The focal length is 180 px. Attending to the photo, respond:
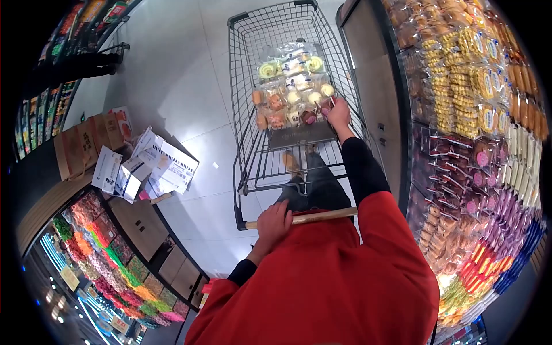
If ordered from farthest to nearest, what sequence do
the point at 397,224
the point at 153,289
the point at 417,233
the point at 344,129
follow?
1. the point at 153,289
2. the point at 417,233
3. the point at 344,129
4. the point at 397,224

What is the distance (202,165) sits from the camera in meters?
1.600

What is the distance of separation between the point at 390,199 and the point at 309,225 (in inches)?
10.99

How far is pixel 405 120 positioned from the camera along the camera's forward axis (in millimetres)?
585

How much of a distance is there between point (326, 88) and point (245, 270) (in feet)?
2.548

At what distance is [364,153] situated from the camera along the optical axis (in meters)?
0.402

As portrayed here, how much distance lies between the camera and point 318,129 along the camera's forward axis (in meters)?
0.745

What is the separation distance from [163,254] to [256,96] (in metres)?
2.332

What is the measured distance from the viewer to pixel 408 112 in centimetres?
55.9

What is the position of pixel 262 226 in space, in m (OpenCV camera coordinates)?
(-0.063, 0.143, 0.531)

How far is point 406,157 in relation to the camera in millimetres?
655

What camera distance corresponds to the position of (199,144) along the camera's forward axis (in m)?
1.522

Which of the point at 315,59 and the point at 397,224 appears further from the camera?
the point at 315,59

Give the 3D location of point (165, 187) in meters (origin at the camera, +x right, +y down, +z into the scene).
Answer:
(-1.297, 0.085, 1.656)

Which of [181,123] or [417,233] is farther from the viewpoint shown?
[181,123]

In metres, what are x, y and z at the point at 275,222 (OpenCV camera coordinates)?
(-0.022, 0.127, 0.525)

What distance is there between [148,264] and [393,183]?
8.864 feet

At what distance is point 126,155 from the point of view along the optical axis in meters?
1.248

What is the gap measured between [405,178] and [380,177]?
1.644ft

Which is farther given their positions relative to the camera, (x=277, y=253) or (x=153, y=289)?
(x=153, y=289)

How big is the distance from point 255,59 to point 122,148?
1564 millimetres

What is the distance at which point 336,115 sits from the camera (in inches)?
20.92

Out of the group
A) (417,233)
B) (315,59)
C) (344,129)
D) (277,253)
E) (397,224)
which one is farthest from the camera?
(315,59)
